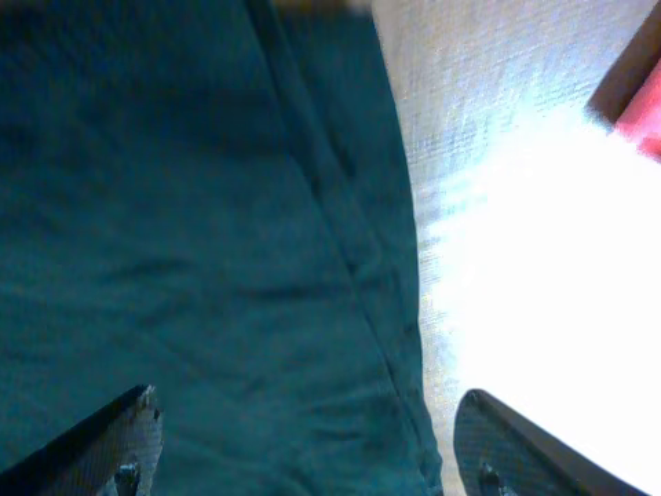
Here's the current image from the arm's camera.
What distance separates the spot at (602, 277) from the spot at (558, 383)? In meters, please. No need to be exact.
0.06 m

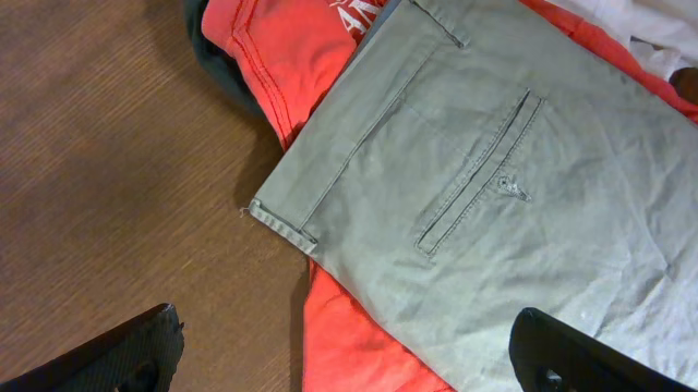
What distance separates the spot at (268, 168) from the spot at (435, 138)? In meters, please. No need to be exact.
0.12 m

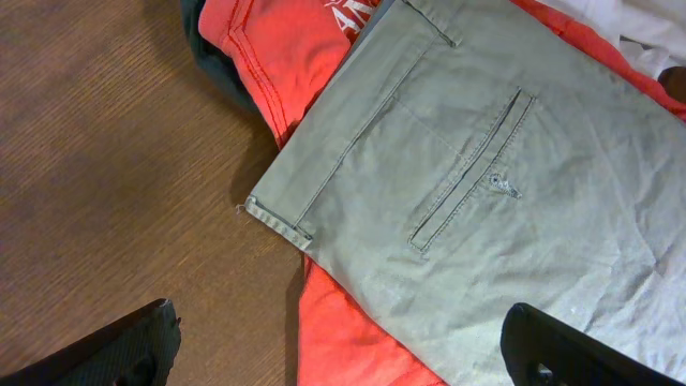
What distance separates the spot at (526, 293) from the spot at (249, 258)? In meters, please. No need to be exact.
0.20 m

